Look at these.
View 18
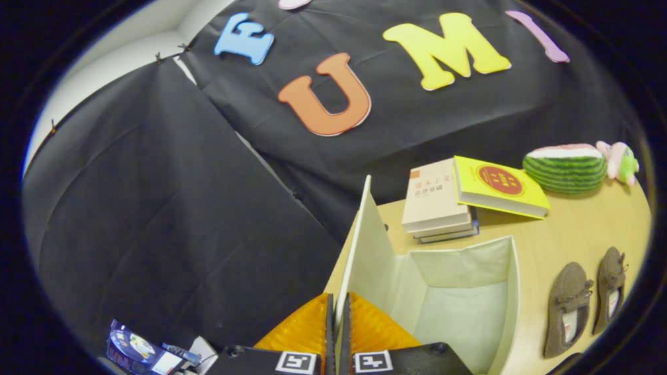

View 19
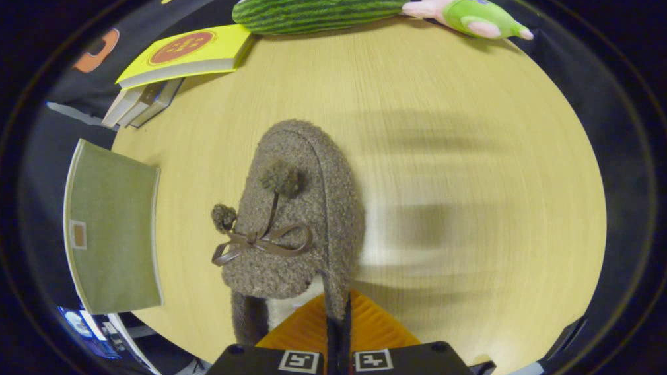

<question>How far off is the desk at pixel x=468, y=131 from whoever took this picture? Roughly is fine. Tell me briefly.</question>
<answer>Approximately 0.17 m.</answer>
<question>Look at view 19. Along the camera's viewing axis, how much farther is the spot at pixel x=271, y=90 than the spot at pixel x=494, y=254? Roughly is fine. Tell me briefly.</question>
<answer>The gap is 0.12 m.</answer>
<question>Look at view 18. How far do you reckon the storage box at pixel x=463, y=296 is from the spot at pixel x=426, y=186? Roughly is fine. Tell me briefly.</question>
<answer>0.37 m</answer>
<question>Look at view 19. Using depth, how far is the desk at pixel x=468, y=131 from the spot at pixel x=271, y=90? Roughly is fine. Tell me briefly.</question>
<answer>Somewhere around 0.24 m.</answer>
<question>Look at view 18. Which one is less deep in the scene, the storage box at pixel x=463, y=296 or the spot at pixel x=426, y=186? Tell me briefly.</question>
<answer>the storage box at pixel x=463, y=296</answer>
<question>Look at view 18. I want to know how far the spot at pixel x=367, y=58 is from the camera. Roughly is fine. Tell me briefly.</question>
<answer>About 0.56 m from the camera.</answer>
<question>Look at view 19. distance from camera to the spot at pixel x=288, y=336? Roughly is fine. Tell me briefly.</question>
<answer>That's 0.08 m.</answer>
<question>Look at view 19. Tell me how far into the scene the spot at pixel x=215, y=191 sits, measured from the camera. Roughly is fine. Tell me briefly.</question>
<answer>The camera is 0.22 m from the spot at pixel x=215, y=191.</answer>
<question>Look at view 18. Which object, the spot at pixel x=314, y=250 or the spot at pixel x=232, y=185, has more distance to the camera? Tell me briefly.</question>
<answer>I'd go with the spot at pixel x=314, y=250.</answer>
